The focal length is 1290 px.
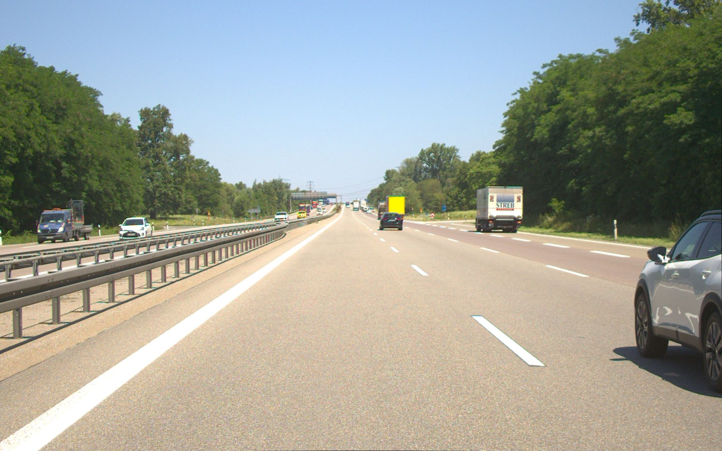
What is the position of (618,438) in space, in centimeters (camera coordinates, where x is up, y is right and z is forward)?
(-148, 178, 880)

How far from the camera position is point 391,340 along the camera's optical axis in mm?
15150

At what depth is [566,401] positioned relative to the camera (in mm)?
10447

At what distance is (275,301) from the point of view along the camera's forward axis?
21.3 metres

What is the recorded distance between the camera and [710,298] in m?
11.2

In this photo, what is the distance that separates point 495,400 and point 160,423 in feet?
9.08

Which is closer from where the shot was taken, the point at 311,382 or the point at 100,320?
the point at 311,382

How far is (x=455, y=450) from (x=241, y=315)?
34.9 ft

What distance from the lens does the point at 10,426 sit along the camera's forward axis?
911 cm

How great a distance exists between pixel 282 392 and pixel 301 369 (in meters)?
1.48

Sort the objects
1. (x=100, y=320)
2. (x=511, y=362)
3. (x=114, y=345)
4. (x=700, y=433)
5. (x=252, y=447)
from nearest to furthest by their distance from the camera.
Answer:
(x=252, y=447) → (x=700, y=433) → (x=511, y=362) → (x=114, y=345) → (x=100, y=320)

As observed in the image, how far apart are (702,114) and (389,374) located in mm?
59815

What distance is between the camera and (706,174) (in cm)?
7565

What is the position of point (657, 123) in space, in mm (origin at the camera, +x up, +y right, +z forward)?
(5841, 17964, 77502)

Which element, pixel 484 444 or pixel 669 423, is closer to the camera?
pixel 484 444

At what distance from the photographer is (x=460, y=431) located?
895cm

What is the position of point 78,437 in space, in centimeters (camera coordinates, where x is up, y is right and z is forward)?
(-143, -186, 856)

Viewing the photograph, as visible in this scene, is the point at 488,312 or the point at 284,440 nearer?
the point at 284,440

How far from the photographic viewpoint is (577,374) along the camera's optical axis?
12269 millimetres

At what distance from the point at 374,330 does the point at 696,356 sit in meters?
5.60

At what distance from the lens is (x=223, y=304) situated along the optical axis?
20.5 metres

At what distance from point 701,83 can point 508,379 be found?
6160cm

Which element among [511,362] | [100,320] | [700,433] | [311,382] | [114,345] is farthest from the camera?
[100,320]
